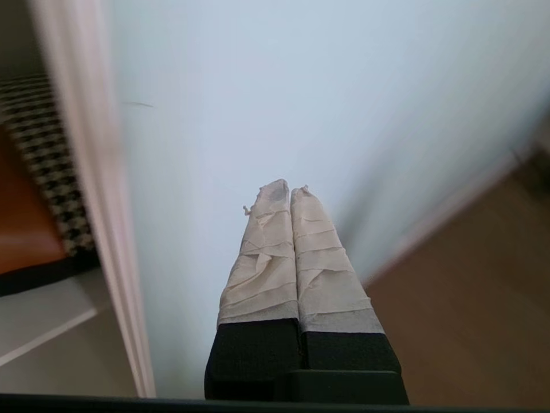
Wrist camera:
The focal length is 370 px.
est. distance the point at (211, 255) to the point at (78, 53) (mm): 267
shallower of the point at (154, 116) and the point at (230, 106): point at (154, 116)
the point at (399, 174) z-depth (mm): 726
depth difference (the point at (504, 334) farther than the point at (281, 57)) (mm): 983
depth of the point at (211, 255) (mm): 414
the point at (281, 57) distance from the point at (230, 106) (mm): 56
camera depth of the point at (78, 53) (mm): 185
